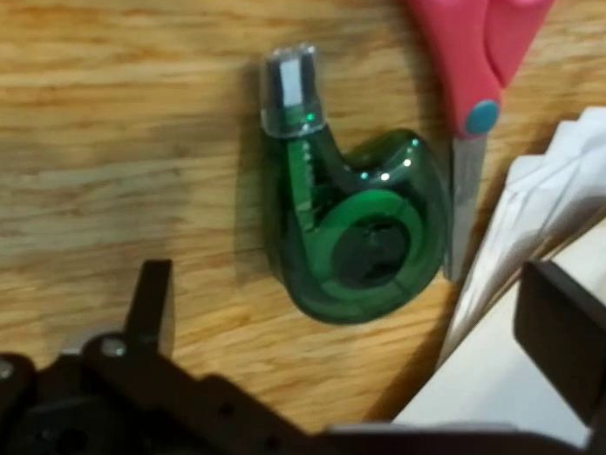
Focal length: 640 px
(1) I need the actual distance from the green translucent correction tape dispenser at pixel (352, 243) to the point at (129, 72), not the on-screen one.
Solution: 70 mm
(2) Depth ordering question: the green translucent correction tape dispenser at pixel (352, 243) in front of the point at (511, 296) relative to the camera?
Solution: yes
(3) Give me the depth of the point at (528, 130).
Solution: 194 mm
